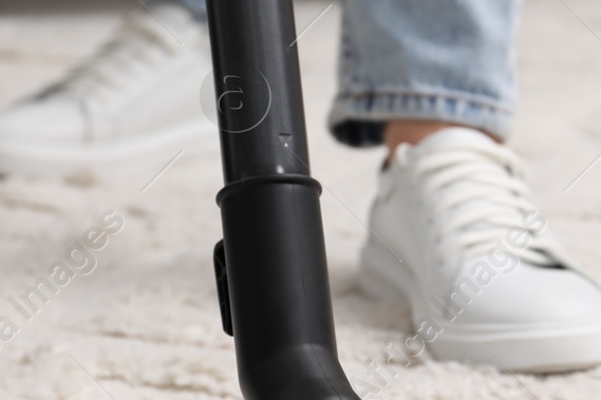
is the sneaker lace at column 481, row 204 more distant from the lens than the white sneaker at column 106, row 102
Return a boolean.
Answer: False
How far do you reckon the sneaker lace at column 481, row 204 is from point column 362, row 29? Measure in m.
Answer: ~0.108 m
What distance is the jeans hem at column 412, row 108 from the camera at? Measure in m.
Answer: ~1.189 m
